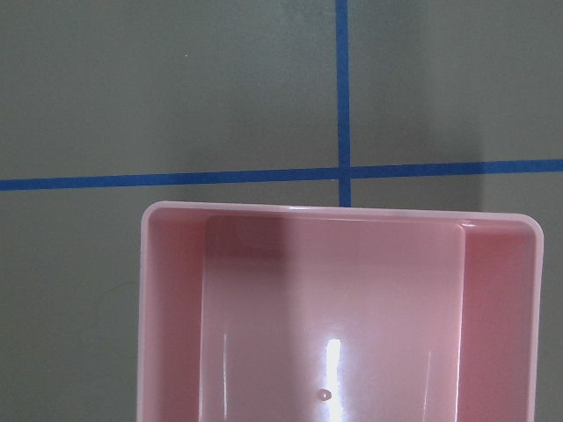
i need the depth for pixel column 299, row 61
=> Pixel column 299, row 61 sits about 35.1 cm away.
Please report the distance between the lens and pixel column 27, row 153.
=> Maybe 38.0 cm.
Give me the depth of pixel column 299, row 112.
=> I'd say 35.2 cm.
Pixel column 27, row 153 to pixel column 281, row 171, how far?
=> About 24.0 cm apart.
